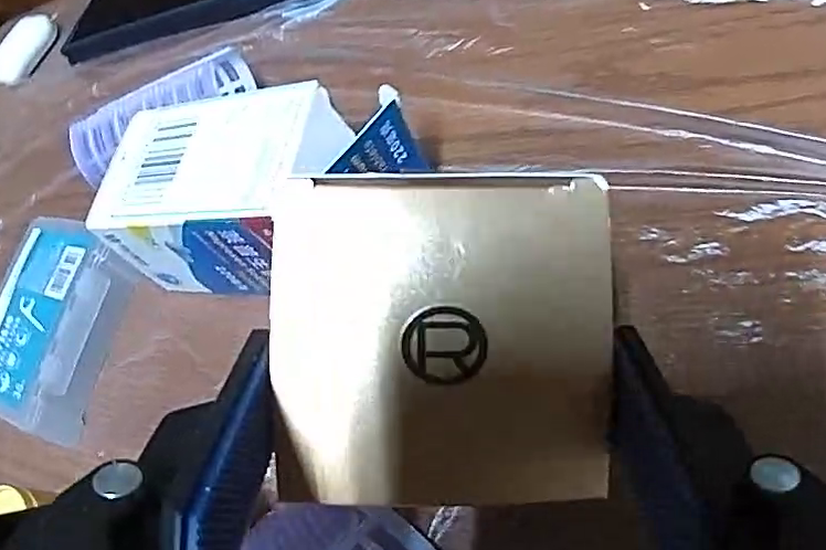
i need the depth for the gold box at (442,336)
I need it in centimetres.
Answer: Around 10.7 centimetres.
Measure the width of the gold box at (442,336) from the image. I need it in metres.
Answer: Maybe 0.056 metres.
